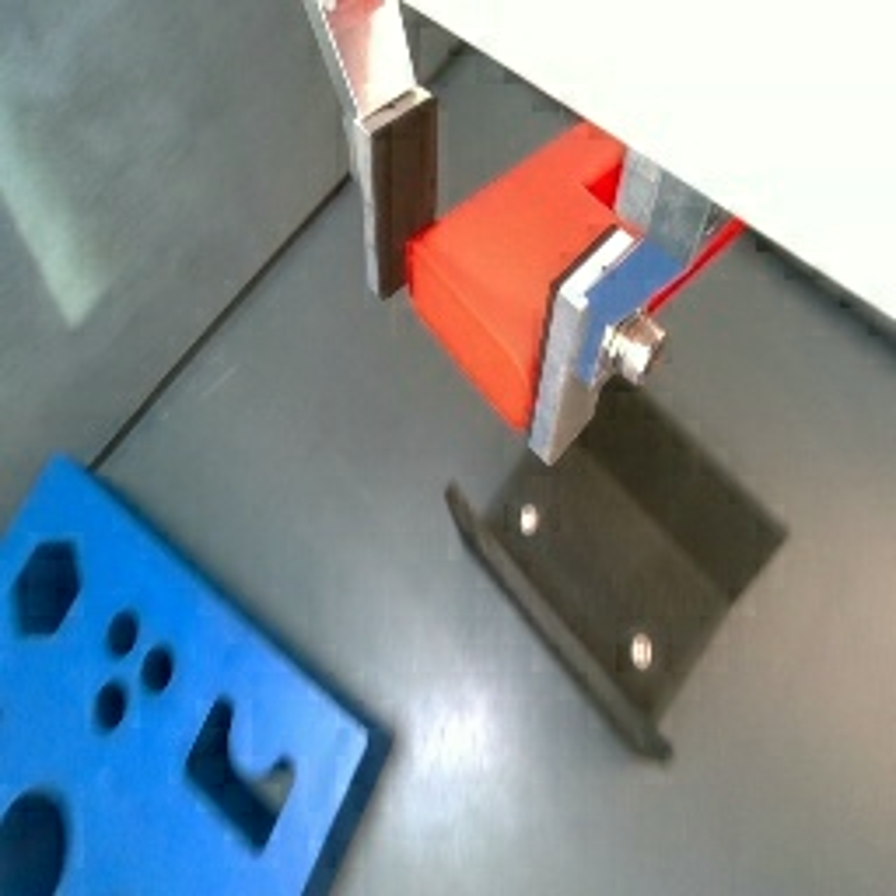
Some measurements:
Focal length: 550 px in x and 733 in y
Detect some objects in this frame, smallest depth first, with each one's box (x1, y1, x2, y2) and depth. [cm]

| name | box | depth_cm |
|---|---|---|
| blue shape sorting board | [0, 458, 385, 896] | 26.2 |
| dark metal bracket | [448, 382, 784, 760] | 29.1 |

